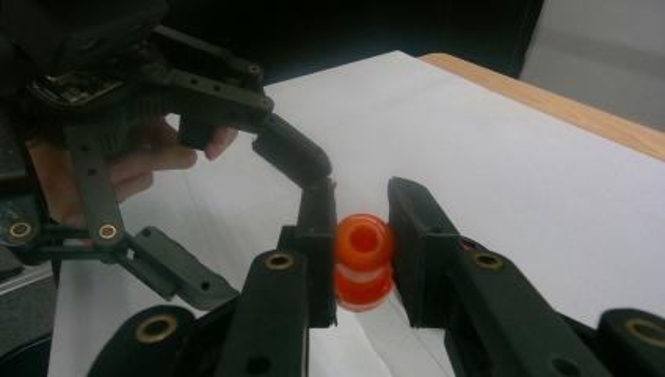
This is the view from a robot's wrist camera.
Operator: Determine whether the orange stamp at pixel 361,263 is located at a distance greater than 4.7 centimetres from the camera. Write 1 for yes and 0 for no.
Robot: 1
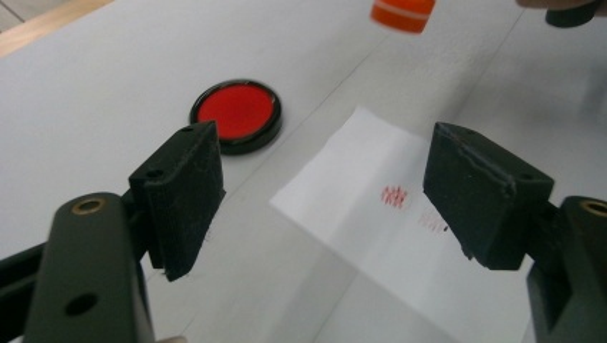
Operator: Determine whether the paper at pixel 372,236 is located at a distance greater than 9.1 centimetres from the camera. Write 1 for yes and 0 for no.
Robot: 1
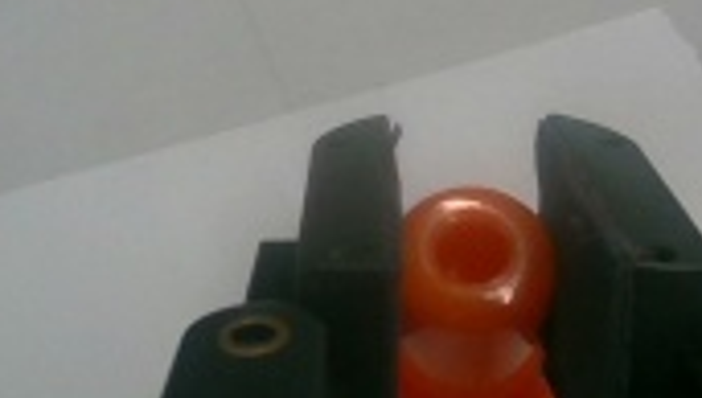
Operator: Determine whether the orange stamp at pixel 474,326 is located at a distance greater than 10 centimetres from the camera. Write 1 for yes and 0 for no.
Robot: 0
